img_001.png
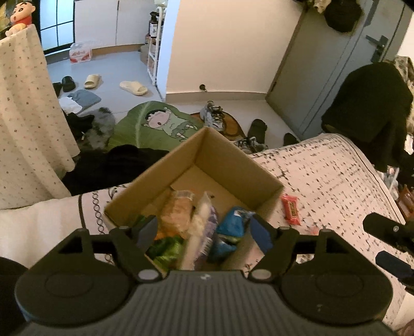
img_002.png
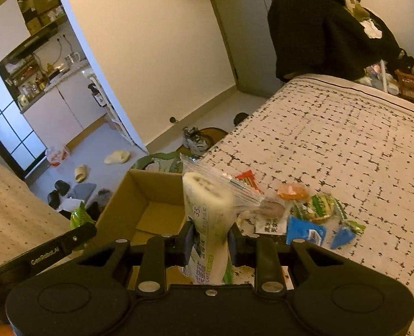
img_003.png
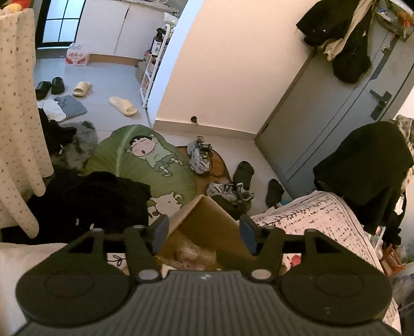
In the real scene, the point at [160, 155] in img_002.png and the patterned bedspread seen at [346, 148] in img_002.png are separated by 115.9 centimetres, point to point.
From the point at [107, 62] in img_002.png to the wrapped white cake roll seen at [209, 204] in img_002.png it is 123.6 centimetres.
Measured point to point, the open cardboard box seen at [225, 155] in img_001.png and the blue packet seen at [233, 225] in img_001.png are 11.0 centimetres apart.
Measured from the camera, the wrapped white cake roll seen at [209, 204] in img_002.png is 10.7 centimetres away.
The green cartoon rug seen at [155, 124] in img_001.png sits 109.1 centimetres from the camera.
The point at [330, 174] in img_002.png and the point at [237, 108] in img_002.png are 126.5 centimetres apart.
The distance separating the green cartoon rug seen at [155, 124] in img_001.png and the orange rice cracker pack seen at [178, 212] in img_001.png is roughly 93.6 centimetres.
